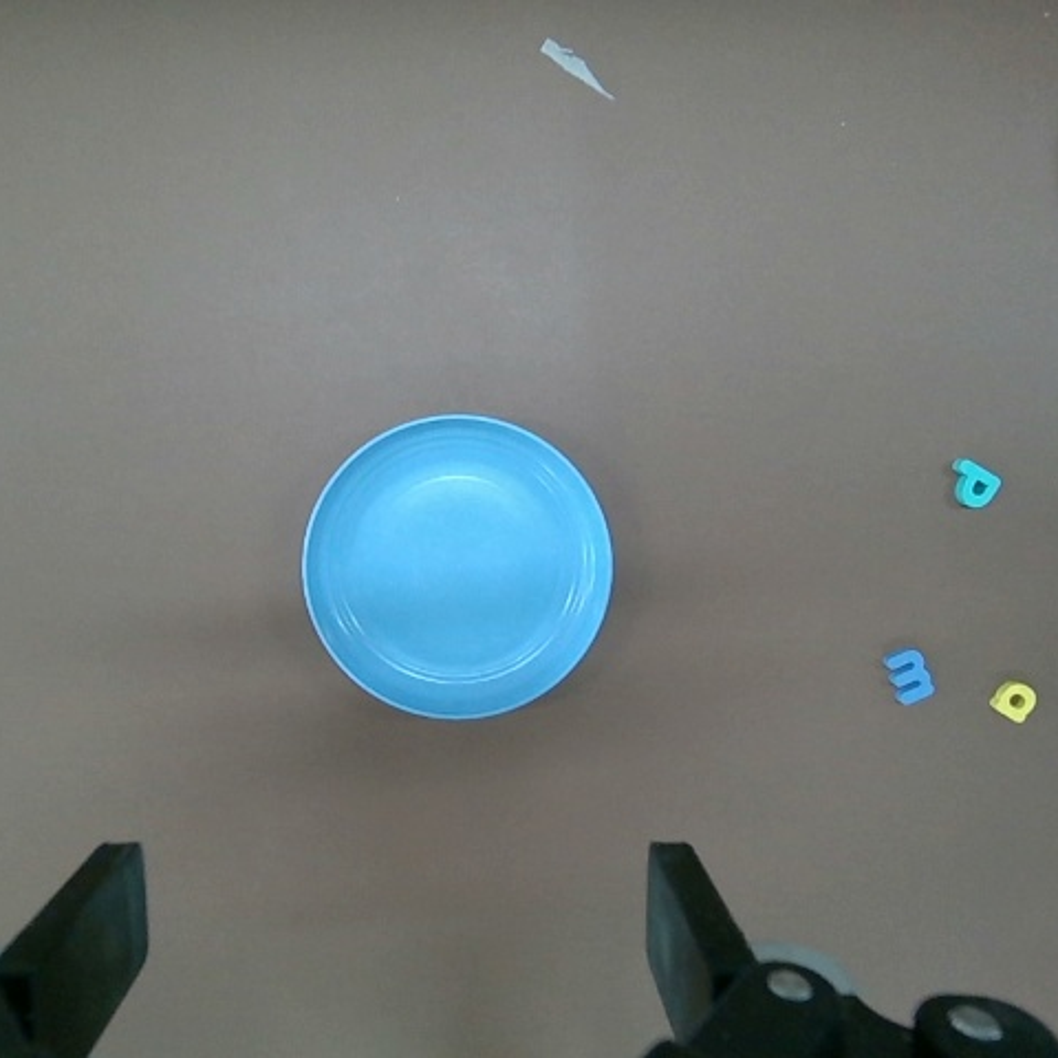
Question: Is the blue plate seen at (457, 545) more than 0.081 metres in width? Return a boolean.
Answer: true

